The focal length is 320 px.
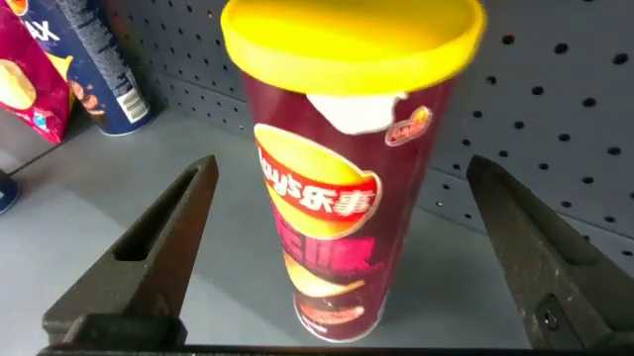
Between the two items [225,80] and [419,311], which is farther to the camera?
[225,80]

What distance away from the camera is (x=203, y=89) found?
13.48 inches

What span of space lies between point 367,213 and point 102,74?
13.15 inches

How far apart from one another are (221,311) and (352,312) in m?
0.107

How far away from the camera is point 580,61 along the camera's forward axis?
16.2 centimetres

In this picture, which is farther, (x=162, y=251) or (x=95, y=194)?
(x=95, y=194)

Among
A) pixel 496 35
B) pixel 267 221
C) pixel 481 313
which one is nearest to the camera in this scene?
pixel 496 35

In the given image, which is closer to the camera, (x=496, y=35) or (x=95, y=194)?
(x=496, y=35)

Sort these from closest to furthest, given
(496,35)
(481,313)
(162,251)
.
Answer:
1. (162,251)
2. (496,35)
3. (481,313)

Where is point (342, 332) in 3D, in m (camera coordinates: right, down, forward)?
(0.016, 0.093, 0.196)

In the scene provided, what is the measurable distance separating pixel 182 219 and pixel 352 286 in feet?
0.280

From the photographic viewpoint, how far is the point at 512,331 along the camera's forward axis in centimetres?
22.1

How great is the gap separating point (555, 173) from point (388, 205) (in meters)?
0.158

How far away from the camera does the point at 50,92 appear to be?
0.361 m

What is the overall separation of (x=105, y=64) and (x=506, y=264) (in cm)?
37.2

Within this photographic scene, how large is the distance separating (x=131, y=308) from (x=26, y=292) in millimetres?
255

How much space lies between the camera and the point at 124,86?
0.343 meters

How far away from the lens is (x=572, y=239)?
8.2 cm

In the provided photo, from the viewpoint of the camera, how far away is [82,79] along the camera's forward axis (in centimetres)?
31.9

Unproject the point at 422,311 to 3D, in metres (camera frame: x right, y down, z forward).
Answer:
(0.076, 0.095, 0.231)

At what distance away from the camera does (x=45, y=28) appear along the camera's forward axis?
0.910ft

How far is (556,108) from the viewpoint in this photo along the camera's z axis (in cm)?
18.1

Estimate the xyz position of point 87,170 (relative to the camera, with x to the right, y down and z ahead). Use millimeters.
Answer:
(-233, -8, 332)
